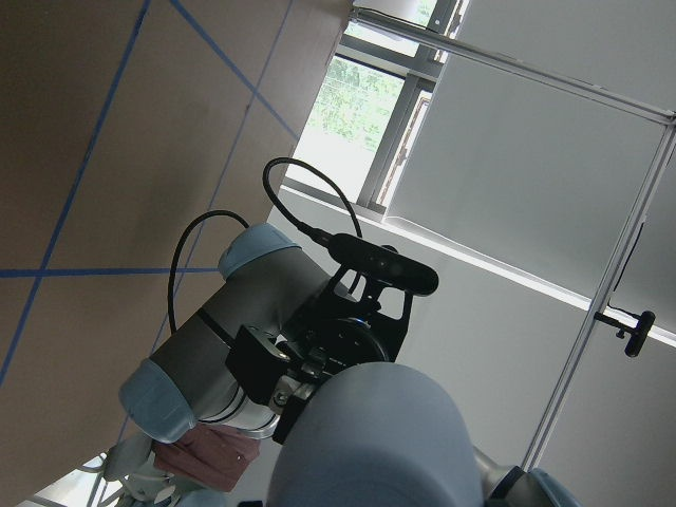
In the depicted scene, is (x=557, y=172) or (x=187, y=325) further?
(x=557, y=172)

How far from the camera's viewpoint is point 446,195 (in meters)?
2.378

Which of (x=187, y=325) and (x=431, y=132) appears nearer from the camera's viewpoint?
(x=187, y=325)

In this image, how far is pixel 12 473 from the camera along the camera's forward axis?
73.9cm

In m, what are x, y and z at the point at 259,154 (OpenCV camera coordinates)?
(-0.186, -0.239, 1.160)

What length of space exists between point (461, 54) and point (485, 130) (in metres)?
1.061

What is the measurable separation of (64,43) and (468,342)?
2.065 metres

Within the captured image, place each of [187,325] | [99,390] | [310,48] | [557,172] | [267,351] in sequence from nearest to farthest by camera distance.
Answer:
[267,351]
[187,325]
[99,390]
[310,48]
[557,172]

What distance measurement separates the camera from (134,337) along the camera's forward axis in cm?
94.0

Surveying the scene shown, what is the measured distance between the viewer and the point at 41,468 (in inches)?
32.04

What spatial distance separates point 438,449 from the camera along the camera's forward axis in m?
0.198

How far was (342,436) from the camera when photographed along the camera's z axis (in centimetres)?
19.6

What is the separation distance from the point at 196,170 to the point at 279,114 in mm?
346

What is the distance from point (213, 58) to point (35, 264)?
0.430 metres

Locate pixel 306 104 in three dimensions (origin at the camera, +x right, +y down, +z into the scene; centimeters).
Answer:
(-8.5, -41.4, 133.8)

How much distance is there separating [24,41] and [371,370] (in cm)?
48.1

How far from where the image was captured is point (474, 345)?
2268 millimetres

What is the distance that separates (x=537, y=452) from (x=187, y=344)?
1.190 m

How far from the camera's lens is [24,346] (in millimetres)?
656

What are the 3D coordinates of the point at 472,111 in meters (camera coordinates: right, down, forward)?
(0.645, -0.692, 2.351)

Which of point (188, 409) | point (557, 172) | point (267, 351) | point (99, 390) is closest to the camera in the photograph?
point (267, 351)

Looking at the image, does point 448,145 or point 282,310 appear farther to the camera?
point 448,145

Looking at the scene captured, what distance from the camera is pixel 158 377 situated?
45.1cm
